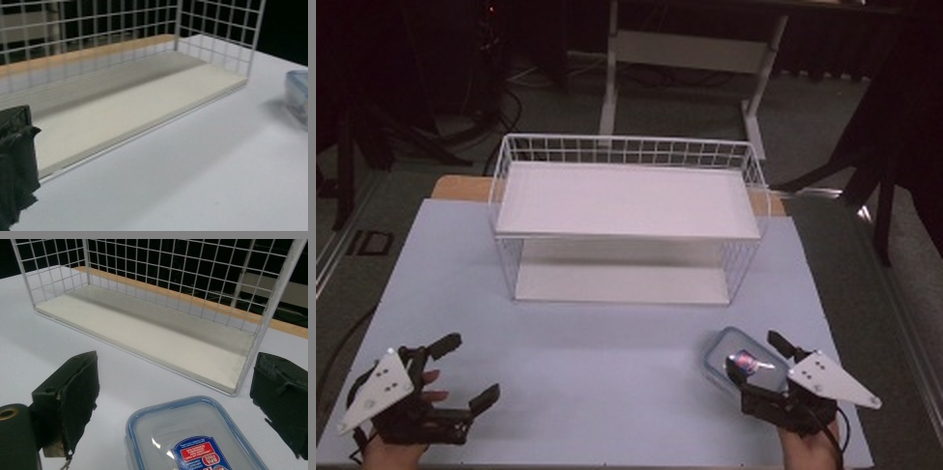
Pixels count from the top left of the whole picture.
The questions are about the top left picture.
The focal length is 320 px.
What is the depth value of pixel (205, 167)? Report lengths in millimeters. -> ~324 millimeters
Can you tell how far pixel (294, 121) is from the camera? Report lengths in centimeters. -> ~42.3 centimeters
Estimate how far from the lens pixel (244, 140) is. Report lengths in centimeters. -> ~37.3 centimeters
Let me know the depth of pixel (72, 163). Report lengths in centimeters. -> ~30.5 centimeters
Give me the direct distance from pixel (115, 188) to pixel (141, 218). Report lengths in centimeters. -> ~4.1 centimeters
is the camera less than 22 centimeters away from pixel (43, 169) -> No
